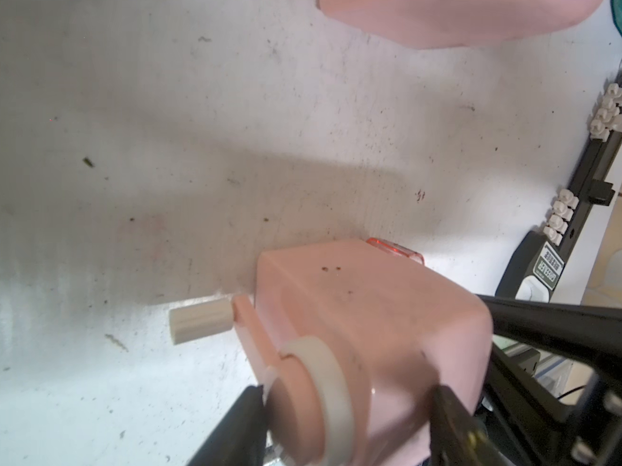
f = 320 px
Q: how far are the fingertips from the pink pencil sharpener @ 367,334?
0.022 m
